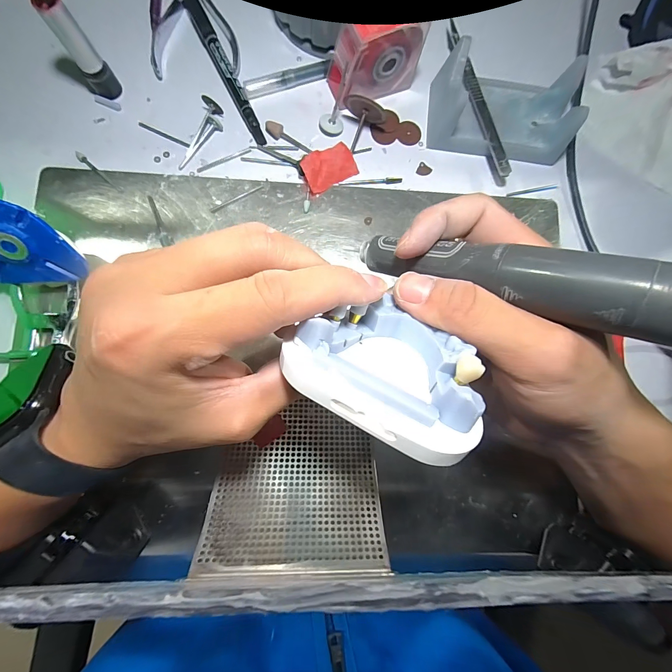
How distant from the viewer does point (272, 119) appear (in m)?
0.239

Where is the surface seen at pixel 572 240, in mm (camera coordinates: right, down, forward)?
(189, -76, 247)

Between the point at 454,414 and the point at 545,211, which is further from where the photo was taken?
the point at 545,211

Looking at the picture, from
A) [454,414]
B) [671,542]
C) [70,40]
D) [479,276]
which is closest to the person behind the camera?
[454,414]

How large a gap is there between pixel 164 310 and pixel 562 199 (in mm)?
301

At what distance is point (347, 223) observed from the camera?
23.6cm

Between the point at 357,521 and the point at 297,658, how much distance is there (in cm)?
11.9

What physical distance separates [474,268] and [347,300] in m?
0.059

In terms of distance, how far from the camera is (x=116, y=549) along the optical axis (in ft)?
0.551

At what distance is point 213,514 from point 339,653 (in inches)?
5.44

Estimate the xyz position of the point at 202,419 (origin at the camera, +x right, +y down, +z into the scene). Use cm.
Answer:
(-5.2, 3.2, 11.9)

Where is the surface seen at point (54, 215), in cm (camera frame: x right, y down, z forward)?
(-20.3, -8.7, 22.3)

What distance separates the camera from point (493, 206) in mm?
142

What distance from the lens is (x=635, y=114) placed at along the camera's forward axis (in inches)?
10.36

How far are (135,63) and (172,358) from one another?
281mm

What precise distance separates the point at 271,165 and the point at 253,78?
70 mm

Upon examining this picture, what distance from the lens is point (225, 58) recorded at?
23.6 centimetres

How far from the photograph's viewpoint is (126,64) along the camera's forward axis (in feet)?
0.781

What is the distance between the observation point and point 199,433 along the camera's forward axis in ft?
0.397

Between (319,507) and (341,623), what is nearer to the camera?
(319,507)

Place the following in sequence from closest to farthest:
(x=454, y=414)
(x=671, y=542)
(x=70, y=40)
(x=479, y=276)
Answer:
(x=454, y=414) → (x=479, y=276) → (x=671, y=542) → (x=70, y=40)

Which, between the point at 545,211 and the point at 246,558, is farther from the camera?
the point at 545,211

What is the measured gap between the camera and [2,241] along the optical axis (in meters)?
0.177
